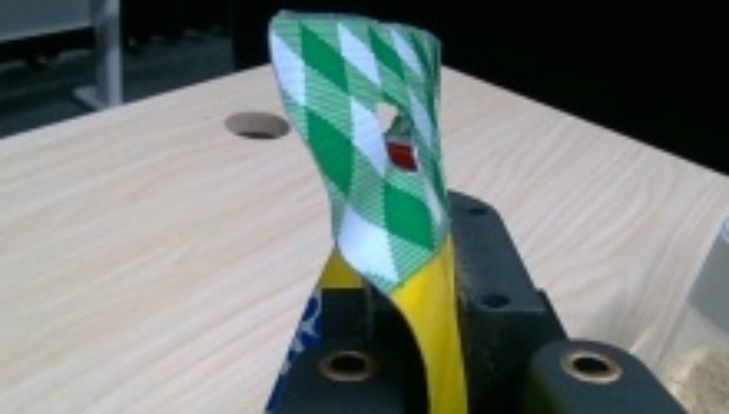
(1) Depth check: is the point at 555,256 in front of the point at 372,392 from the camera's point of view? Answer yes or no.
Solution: No.
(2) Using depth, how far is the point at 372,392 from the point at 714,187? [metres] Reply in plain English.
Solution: Straight-line distance, the point at 372,392 to the point at 714,187: 0.575 m.
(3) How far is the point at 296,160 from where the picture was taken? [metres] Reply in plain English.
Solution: In camera coordinates, the point at 296,160 has a depth of 0.510 m.
